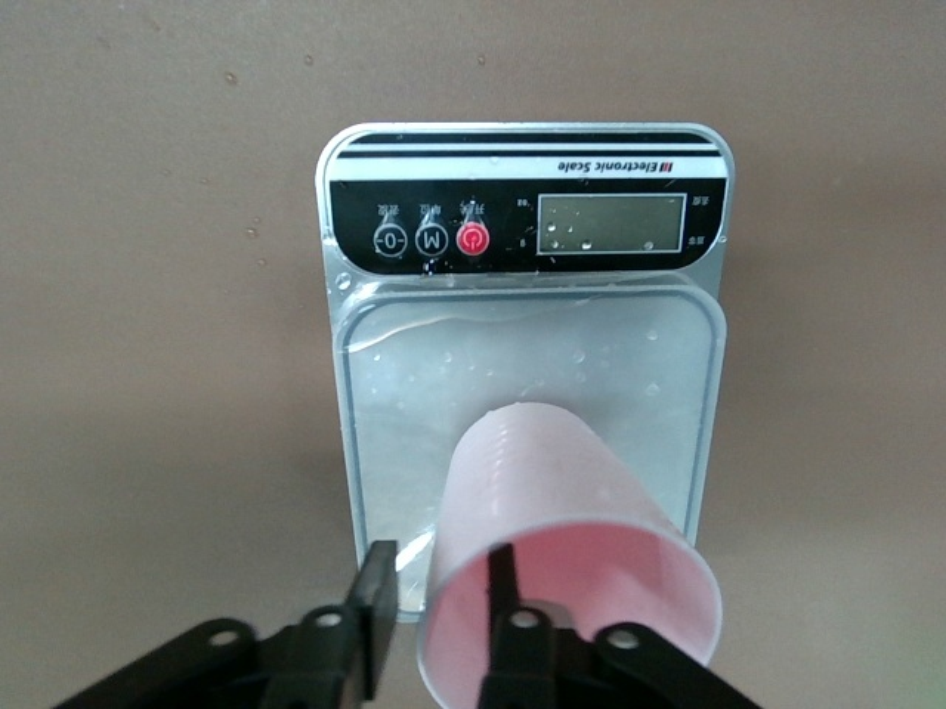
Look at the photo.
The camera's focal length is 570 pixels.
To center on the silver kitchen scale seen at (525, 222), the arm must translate right.
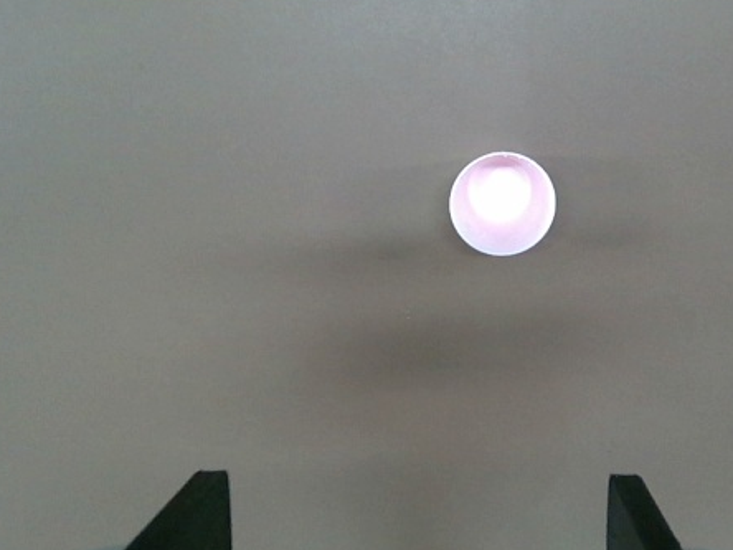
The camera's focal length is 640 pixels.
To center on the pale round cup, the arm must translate right.
